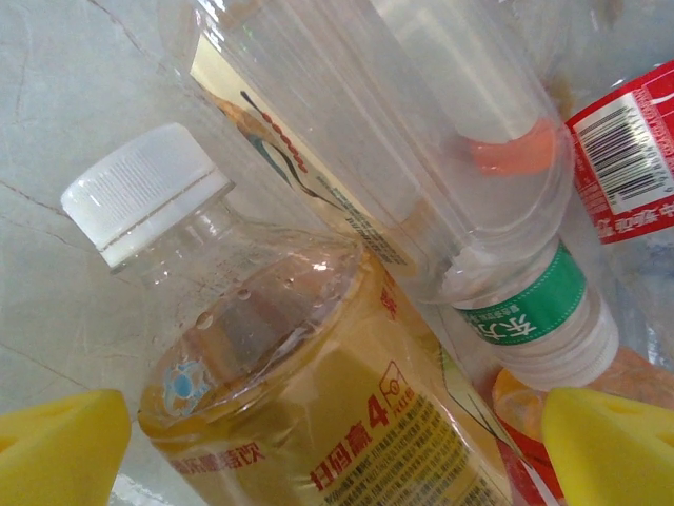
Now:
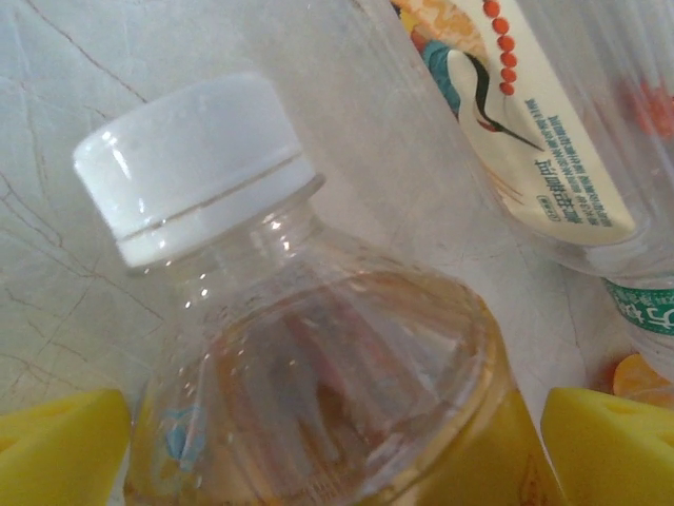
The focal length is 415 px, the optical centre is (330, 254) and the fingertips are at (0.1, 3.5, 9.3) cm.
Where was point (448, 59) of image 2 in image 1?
[264, 146]
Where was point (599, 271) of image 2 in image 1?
[446, 299]
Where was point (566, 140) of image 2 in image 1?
[350, 204]
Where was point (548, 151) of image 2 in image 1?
[346, 211]
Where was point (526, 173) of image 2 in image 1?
[345, 225]
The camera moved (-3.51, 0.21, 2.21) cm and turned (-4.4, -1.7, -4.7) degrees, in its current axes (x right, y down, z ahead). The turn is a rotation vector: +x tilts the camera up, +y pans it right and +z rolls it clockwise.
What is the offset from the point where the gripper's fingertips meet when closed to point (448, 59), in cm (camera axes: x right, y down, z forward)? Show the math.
In image 1: (264, 146)
Lens distortion: small
Without the rotation = (264, 146) rotated by (4.4, 1.7, 4.7) degrees = (286, 107)
Disparity in x = 286 - 448 = -162 px
Pixels from centre = 286 - 330 = -44 px
Depth = (focal length * move right - pixels from centre * move ahead) / disparity = (415 * (-3.51) - (-44) * 2.21) / (-162) = (-1456.65 - (-97.24)) / (-162) = -1359.41 / (-162) = 8.4 cm
Right of the camera = (x - centre x) * depth / focal length = (448 - 330) * 8.4 / 415 = 2.4 cm
Down from the camera = (y - centre y) * depth / focal length = (59 - 254) * 8.4 / 415 = -3.9 cm
From the fingertips = (right, down, depth) - fingertips = (2.4, -3.9, 8.4) - (0.1, 3.5, 9.3) = (2.3, -7.4, -0.9) cm
Between the fingers? no
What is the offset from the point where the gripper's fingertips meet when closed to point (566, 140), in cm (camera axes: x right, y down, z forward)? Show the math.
In image 1: (350, 204)
Lens distortion: small
Without the rotation = (350, 204) rotated by (4.4, 1.7, 4.7) degrees = (368, 174)
Disparity in x = 368 - 566 = -198 px
Pixels from centre = 368 - 330 = 38 px
Depth = (focal length * move right - pixels from centre * move ahead) / disparity = (415 * (-3.51) - 38 * 2.21) / (-198) = (-1456.65 - 83.98) / (-198) = -1540.63 / (-198) = 7.8 cm
Right of the camera = (x - centre x) * depth / focal length = (566 - 330) * 7.8 / 415 = 4.4 cm
Down from the camera = (y - centre y) * depth / focal length = (140 - 254) * 7.8 / 415 = -2.1 cm
From the fingertips = (right, down, depth) - fingertips = (4.4, -2.1, 7.8) - (0.1, 3.5, 9.3) = (4.3, -5.6, -1.5) cm
Between the fingers? no
